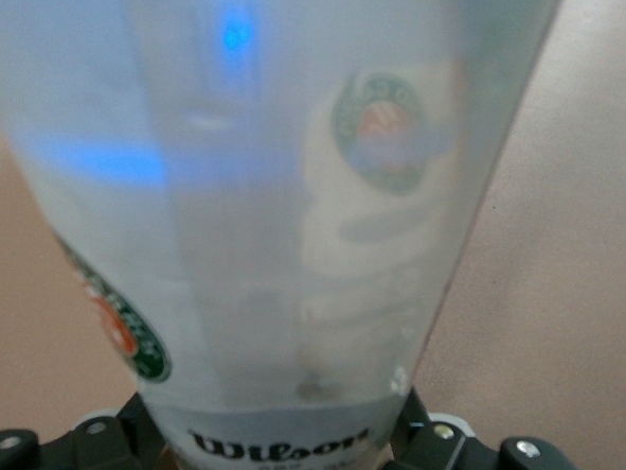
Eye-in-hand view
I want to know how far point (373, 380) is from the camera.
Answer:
approx. 10.4 cm
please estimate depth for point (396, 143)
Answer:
approx. 11.6 cm
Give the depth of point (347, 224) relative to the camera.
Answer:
approx. 8.1 cm
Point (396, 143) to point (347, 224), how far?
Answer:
approx. 4.5 cm
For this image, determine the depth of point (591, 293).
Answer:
approx. 21.4 cm
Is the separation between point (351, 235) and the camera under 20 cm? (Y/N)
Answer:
Y
